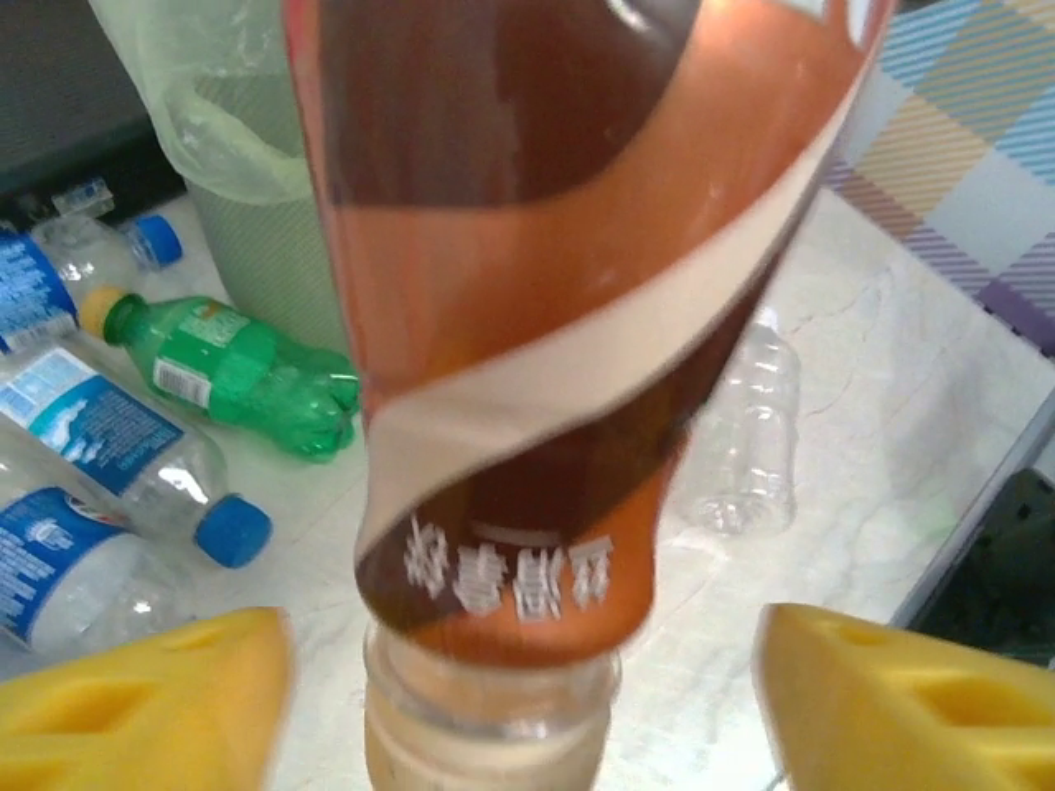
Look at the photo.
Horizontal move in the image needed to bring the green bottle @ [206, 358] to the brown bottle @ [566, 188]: right.
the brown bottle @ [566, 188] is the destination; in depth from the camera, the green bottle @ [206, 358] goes closer
